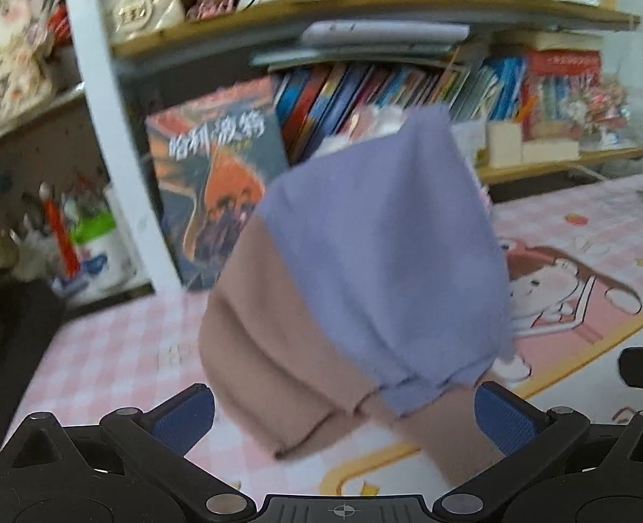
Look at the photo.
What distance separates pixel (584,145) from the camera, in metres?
0.622 metres

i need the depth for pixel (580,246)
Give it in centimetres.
41.6 centimetres

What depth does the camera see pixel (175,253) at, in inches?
19.0 inches

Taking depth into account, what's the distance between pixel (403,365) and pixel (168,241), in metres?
0.351 metres

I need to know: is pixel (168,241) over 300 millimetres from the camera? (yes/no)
yes

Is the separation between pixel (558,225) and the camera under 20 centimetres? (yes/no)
no

